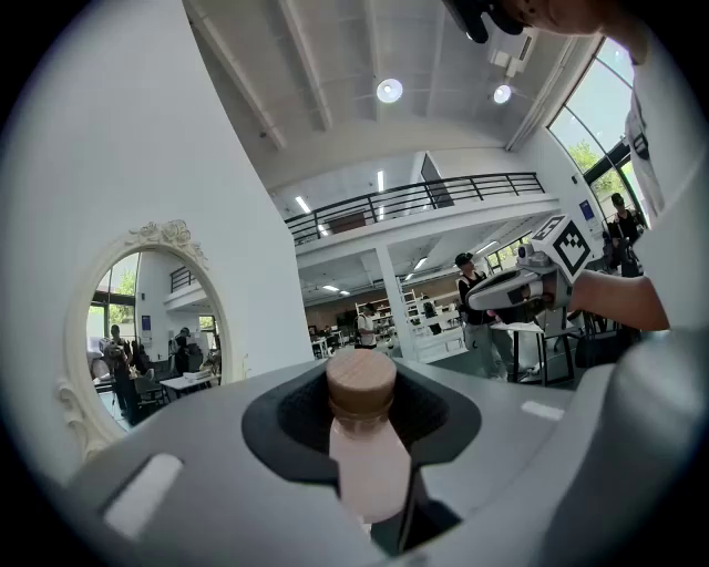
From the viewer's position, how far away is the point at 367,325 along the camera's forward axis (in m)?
3.26

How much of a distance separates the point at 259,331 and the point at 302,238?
10.057 ft

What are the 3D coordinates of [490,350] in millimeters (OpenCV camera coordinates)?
(1583, 816, 1591)

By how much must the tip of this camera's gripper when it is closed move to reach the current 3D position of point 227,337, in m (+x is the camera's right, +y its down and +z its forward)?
(-0.479, 0.150, 0.399)

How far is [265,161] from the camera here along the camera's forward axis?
3490mm

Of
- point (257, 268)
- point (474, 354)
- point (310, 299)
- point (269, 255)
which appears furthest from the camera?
point (310, 299)

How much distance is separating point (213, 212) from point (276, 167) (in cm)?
430.4

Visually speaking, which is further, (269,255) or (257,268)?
(269,255)

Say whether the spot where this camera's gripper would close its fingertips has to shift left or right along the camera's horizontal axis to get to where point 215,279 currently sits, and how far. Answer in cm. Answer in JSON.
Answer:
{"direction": "left", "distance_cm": 53.2}

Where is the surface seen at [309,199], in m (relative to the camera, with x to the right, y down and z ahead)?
(-1.585, -2.787, 5.242)

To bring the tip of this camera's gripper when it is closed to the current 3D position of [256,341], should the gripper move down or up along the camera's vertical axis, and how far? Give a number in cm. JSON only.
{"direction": "down", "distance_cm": 22.1}

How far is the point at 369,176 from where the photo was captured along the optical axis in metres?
4.71

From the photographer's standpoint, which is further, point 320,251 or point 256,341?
point 320,251

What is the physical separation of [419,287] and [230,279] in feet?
17.99

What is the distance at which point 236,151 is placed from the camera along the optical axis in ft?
2.33

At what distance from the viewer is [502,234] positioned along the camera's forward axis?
3.90 metres

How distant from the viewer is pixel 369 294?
6335 millimetres

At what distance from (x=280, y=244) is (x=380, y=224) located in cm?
230.3

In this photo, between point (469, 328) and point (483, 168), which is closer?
point (469, 328)

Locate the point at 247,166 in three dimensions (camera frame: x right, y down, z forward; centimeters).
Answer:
(-69.0, -73.2, 82.8)

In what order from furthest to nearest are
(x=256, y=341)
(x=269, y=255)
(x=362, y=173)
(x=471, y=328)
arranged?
(x=362, y=173)
(x=471, y=328)
(x=269, y=255)
(x=256, y=341)

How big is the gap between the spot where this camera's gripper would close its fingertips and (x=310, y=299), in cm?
634.2

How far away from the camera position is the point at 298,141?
3.37 metres

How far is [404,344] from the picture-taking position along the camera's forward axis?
2819 mm

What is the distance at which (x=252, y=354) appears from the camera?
62.2 centimetres

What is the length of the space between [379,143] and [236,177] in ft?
13.46

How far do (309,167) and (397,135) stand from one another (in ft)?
7.67
